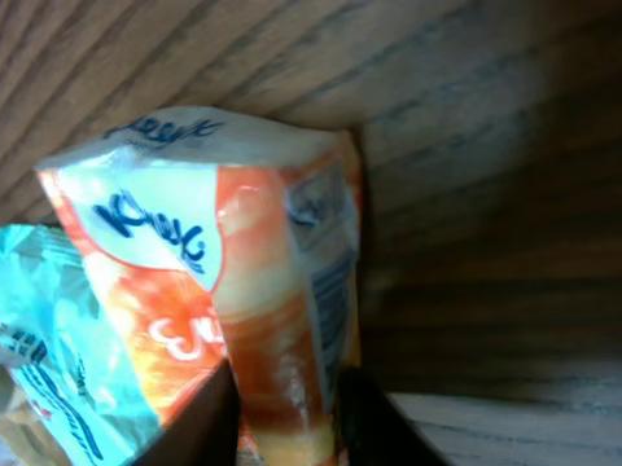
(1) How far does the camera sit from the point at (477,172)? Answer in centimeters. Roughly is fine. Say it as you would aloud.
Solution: Seven centimetres
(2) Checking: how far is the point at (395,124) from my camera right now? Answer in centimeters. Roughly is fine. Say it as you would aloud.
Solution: Seven centimetres
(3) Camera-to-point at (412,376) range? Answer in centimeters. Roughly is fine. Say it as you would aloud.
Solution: Nine centimetres
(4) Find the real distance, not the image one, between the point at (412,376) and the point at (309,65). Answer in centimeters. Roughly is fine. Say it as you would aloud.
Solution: Seven centimetres
